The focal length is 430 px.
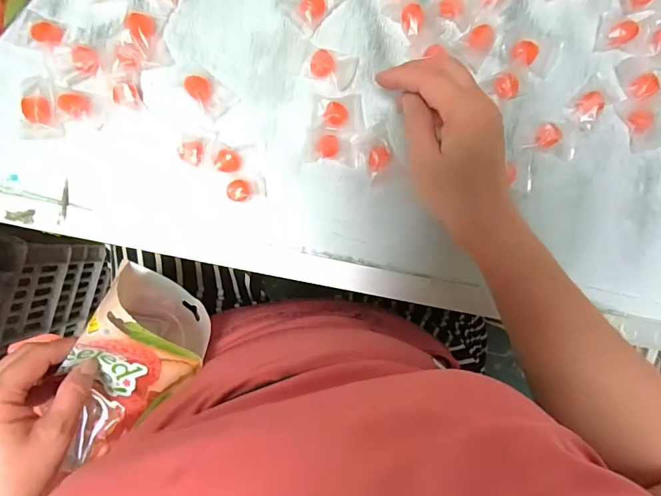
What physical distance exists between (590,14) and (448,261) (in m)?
0.265

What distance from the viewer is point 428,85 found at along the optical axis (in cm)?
30.4

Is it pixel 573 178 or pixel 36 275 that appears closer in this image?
pixel 573 178

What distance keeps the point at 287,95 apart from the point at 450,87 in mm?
148

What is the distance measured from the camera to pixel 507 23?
15.37 inches

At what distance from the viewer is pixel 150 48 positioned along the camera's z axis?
1.194ft

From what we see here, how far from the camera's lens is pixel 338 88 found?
379mm

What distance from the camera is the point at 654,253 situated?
1.333 ft

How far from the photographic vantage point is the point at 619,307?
0.401 meters

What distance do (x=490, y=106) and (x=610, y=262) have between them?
219mm

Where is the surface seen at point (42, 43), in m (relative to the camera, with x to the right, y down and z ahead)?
(-0.236, -0.167, 0.353)

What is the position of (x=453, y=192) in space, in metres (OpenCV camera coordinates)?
(0.084, -0.038, 0.293)

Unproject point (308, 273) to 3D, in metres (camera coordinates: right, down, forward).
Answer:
(-0.020, 0.022, 0.385)

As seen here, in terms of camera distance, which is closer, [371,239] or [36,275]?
[371,239]

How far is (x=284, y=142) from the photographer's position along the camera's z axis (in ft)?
1.239

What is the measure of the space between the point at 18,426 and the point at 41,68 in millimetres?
274

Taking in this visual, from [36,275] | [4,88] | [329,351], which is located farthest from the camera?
[36,275]

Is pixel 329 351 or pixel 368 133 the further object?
pixel 368 133

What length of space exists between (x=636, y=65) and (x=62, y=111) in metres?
0.510

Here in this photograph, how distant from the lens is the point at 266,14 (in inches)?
14.93

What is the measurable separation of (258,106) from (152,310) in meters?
0.208

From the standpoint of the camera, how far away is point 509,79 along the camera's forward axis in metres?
0.376

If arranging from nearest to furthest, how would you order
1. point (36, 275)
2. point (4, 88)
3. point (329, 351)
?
point (329, 351) → point (4, 88) → point (36, 275)
